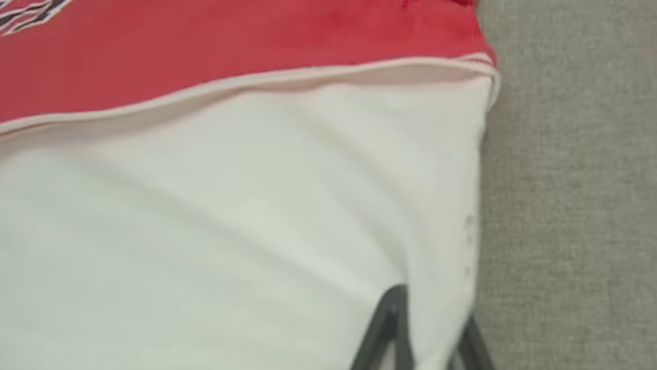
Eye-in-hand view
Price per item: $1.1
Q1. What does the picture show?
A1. A dark gripper is at the edge of a red and white piece of fabric lying on a grey woven-looking surface.

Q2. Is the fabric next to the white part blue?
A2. No, it's red.

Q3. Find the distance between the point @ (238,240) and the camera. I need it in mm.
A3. 161 mm

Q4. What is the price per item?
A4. $1.1

